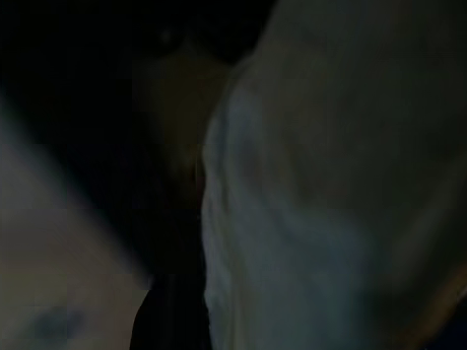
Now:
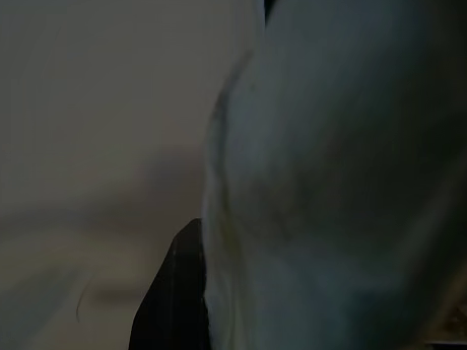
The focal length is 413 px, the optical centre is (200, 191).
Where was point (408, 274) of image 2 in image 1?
on the gripper
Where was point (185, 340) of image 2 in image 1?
on the gripper
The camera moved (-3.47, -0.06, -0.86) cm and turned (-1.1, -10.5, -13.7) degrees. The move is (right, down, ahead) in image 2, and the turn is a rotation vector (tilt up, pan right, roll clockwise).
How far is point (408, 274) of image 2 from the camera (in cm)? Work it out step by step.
Match in image 1: it moves with the camera, so can't triangulate
Estimated depth ≈ 8.2 cm
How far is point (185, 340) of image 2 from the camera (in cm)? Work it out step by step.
Match in image 1: it moves with the camera, so can't triangulate
Estimated depth ≈ 6.8 cm
